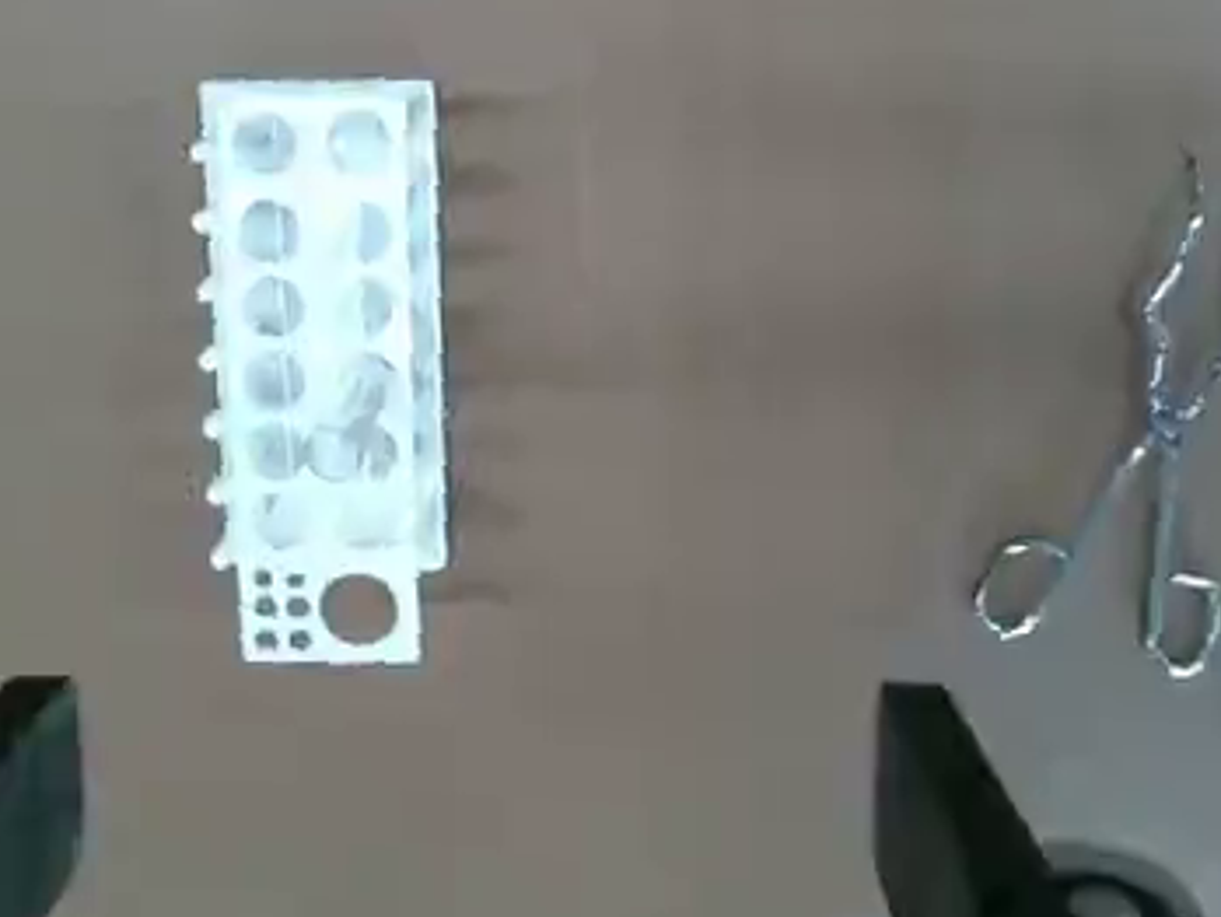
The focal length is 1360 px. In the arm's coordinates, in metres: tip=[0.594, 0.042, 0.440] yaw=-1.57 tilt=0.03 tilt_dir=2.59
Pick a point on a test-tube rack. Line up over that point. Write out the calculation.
Test-tube rack: at (320, 369)
Going straight down, the gripper lands at: (575, 220)
Offset right in the image ≈ -0.093 m
Offset up in the image ≈ -0.045 m
Image right, in the arm's axes = (cos(yaw), sin(yaw)) = (cos(-1.57), sin(-1.57)) = (0.001, -1.000)
Image up, in the arm's axes = (-sin(yaw), cos(yaw)) = (1.000, 0.001)
Move = offset right * image right + offset up * image up = -0.093 * (0.001, -1.000) + (-0.045) * (1.000, 0.001) = (-0.045, 0.093) m
Goal = tip + move = (0.594, 0.042) + (-0.045, 0.093) = (0.549, 0.135) m
Distance to move = sqrt((-0.045)^2 + 0.093^2) = 0.103 m
Lined up before moving (within 0.02 m)? 0.103 >= 0.02, so no
